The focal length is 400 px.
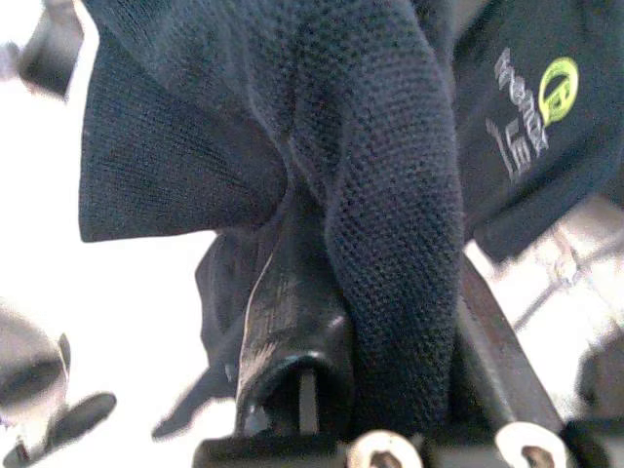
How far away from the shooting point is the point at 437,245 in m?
0.055

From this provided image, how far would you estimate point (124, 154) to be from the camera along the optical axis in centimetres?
9.6

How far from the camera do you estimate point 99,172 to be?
97 mm

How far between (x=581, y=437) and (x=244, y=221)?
86 millimetres

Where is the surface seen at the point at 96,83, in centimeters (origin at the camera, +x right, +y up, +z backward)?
(-5.0, 3.3, -9.1)

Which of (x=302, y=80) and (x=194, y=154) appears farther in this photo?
(x=194, y=154)

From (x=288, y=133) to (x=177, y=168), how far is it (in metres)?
0.048

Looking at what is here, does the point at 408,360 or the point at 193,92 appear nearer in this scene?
the point at 408,360

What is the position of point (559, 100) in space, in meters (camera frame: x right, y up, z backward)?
(0.335, 0.169, -0.532)

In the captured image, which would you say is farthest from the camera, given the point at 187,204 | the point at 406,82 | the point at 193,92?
the point at 187,204

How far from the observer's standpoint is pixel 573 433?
0.064 m

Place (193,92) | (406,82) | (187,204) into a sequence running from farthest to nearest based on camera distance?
(187,204), (193,92), (406,82)

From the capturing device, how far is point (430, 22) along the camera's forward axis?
6.1 centimetres

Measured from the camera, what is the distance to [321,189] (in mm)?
63

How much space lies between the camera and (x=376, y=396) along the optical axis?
60 mm

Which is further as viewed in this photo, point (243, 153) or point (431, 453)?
point (243, 153)

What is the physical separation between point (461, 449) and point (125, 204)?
9.2 centimetres

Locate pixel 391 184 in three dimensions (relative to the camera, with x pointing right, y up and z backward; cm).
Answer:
(1.1, 0.6, -5.4)

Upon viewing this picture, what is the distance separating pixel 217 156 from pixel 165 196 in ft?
0.062

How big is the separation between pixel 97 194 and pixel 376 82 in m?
0.080

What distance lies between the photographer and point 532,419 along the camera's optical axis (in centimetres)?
6.7

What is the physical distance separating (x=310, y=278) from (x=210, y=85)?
43 mm

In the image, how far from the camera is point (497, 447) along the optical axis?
0.063m
